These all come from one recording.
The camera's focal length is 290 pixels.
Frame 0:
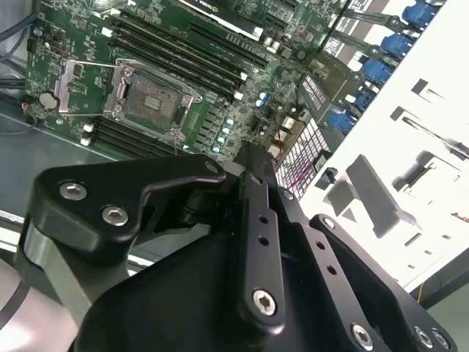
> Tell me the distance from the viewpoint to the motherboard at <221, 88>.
I'd estimate 33.1 cm.
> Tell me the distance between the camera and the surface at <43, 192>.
6.9 cm from the camera.
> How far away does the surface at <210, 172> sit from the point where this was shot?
Somewhere near 11.2 cm.
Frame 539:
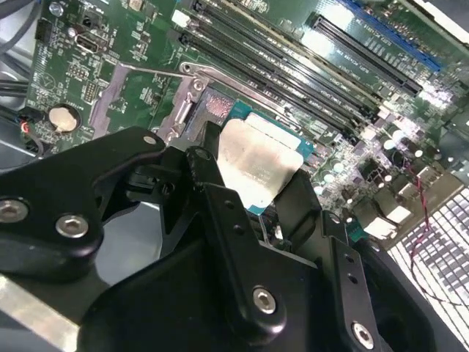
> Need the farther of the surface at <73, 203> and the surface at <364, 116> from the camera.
The surface at <364, 116>, by depth.
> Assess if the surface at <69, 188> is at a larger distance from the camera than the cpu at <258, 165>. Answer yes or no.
No.
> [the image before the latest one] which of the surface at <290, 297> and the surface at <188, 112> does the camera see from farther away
It would be the surface at <188, 112>.
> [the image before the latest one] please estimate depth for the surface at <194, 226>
Roughly 11.3 cm.
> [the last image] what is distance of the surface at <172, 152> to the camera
It's 12.1 cm away.
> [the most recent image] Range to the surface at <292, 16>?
About 18.3 cm.
